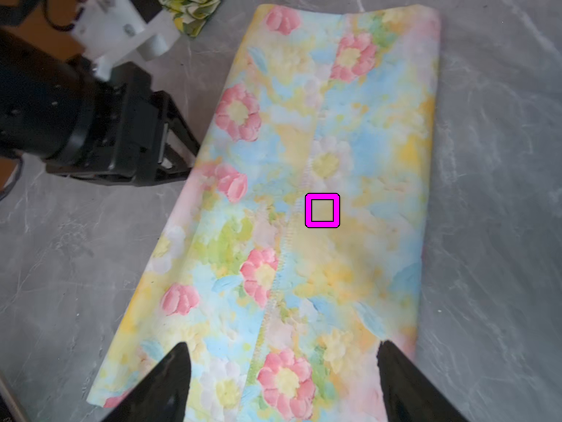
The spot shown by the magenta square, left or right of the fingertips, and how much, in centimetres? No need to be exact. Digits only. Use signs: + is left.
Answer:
-3
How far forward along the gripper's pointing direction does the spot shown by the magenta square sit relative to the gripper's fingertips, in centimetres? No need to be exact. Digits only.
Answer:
13
